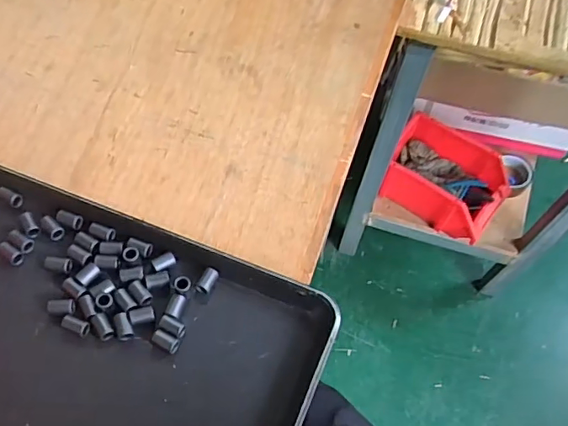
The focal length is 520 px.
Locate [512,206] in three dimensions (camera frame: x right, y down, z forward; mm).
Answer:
(475, -4, 1154)

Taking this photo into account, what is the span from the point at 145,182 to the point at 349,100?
0.758 feet

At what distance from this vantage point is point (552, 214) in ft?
3.357

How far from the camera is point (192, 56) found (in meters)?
0.600

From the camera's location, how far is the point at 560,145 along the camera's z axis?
1.178 m

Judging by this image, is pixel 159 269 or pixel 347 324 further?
pixel 347 324

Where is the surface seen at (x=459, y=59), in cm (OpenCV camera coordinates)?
(34.8, -29.8, 114.2)

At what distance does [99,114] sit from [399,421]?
92.4 centimetres

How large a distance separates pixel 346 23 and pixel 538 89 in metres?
0.645

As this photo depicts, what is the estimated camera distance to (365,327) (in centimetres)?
122.6

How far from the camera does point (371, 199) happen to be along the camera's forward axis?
1.118 m

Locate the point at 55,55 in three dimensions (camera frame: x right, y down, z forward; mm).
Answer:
(-258, -173, 591)

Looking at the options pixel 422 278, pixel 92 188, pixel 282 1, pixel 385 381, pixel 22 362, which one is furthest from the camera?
pixel 422 278

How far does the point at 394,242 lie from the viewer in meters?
1.325

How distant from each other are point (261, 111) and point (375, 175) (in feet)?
1.765

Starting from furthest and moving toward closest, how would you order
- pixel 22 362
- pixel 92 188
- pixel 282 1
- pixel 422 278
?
pixel 422 278
pixel 282 1
pixel 92 188
pixel 22 362

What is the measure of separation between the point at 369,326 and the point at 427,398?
206mm

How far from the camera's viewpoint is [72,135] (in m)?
0.531

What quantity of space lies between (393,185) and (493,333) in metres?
0.452

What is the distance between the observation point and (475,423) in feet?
3.755

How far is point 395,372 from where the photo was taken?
1.184m

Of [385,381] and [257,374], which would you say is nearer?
[257,374]

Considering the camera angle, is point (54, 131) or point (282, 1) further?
point (282, 1)
